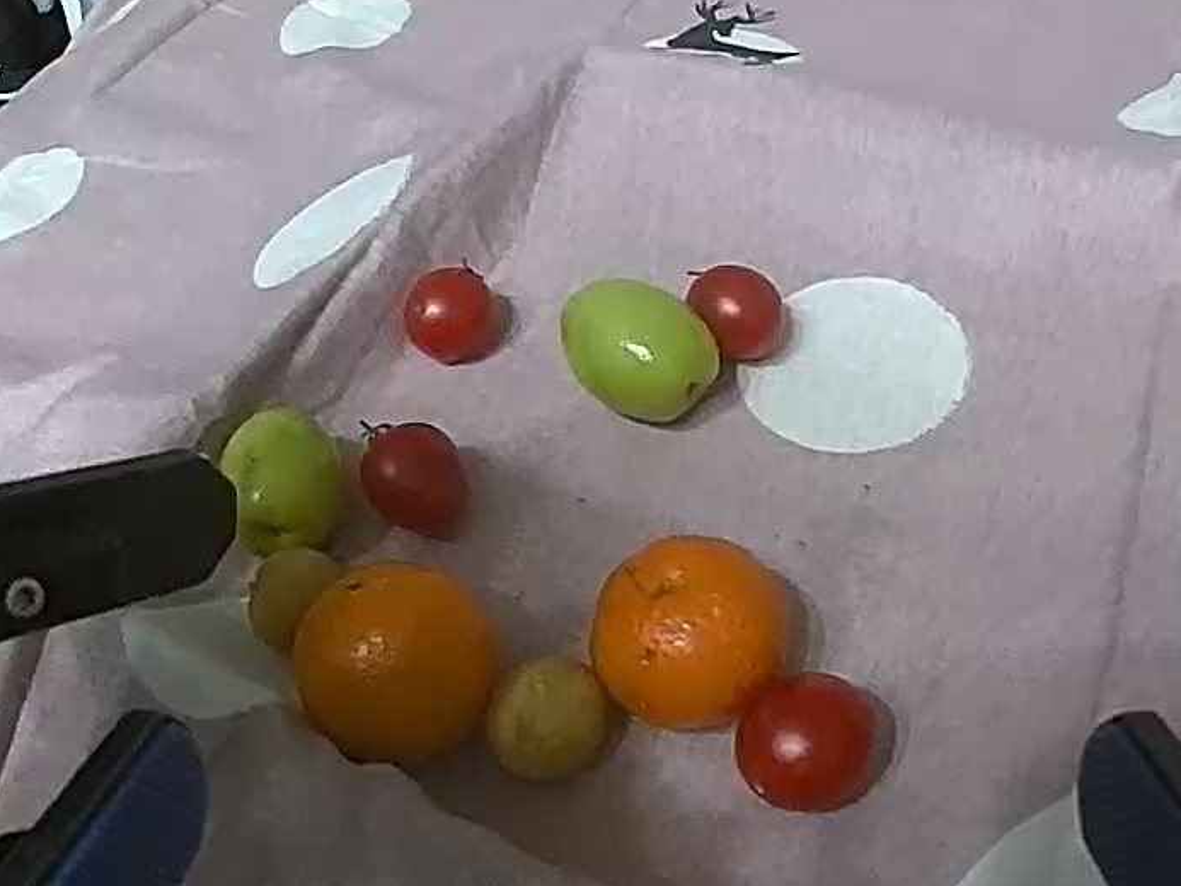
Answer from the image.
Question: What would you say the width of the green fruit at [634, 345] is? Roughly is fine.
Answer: Maybe 5 centimeters.

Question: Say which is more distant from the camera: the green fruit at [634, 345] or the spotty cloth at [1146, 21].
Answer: I'd go with the spotty cloth.

